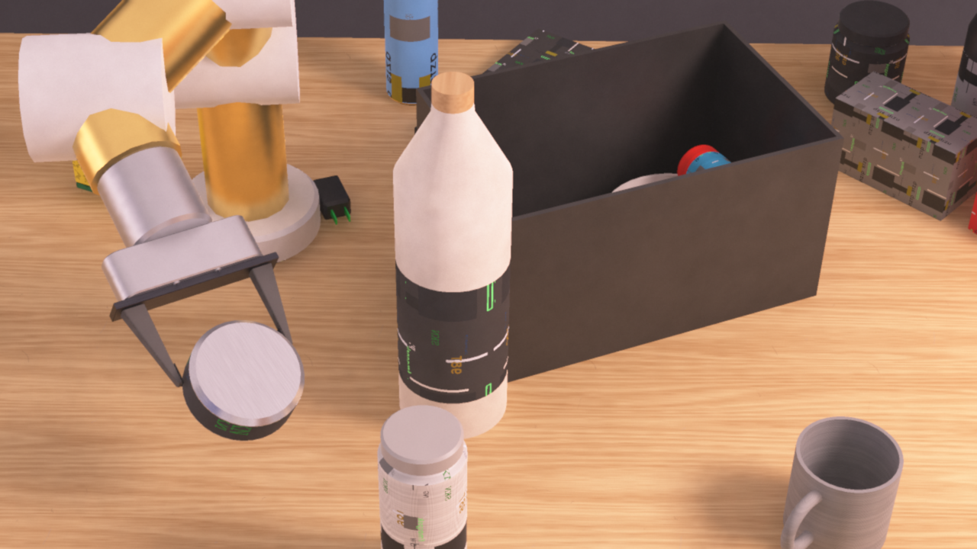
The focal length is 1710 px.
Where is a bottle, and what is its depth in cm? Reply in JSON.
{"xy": [453, 261], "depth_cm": 125.3}
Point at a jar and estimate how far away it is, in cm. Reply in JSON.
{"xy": [423, 480], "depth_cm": 115.5}
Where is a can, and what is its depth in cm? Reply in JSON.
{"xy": [243, 380], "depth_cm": 122.8}
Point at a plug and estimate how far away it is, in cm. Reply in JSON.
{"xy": [333, 198], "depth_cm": 158.1}
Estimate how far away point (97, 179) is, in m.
1.286
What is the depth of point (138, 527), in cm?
129.4
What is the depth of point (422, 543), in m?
1.191
